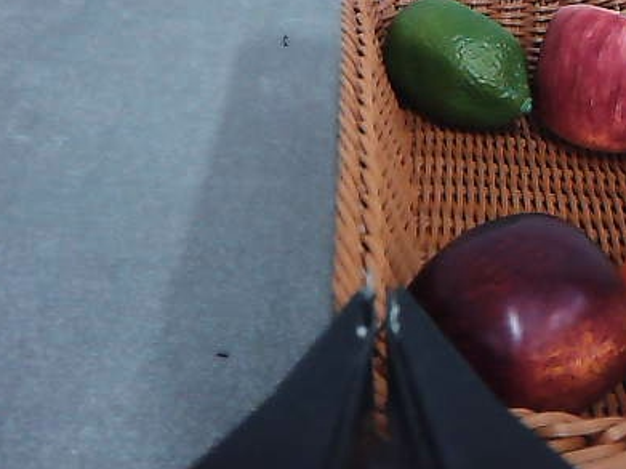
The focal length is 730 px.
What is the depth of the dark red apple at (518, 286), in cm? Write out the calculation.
Actual size ~ 5.8 cm
Edge pixels: (471, 229), (606, 392)
Size in pixels = sqrt((606 - 471)**2 + (392 - 229)**2) = 212 px
Distance from the camera = focal length * actual size / size in pixels = 730 * 5.8 / 212 = 20.0 cm
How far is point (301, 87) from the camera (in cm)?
41.9
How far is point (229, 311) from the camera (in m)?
0.27
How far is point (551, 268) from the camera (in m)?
0.21
